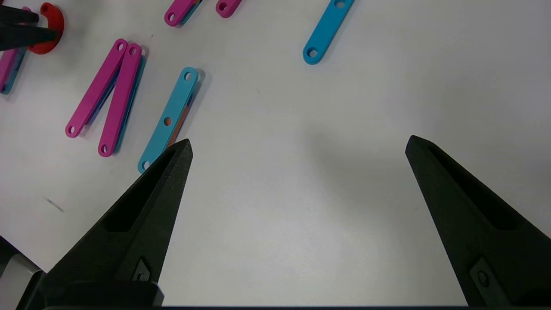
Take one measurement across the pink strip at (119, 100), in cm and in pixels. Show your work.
Actual size ≈ 12.8 cm
Edge pixels: (104, 156), (136, 44)
Size in the image = sqrt((136 - 104)^2 + (156 - 44)^2) = 116 px
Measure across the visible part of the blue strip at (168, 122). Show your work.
Actual size ≈ 10.6 cm
Edge pixels: (149, 163), (194, 68)
Size in the image = sqrt((194 - 149)^2 + (163 - 68)^2) = 105 px
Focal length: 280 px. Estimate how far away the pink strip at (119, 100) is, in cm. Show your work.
Distance = focal length * actual size / size in the image = 280 * 12.8 / 116 = 30.9 cm
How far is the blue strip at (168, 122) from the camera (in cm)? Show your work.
Distance = focal length * actual size / size in the image = 280 * 10.6 / 105 = 28.3 cm
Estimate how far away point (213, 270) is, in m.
0.263
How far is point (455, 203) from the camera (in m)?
0.086
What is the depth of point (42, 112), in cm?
35.7
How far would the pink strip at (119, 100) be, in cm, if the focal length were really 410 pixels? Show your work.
Distance = focal length * actual size / size in the image = 410 * 12.8 / 116 = 45.2 cm
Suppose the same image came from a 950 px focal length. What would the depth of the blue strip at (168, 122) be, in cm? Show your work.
Distance = focal length * actual size / size in the image = 950 * 10.6 / 105 = 95.9 cm
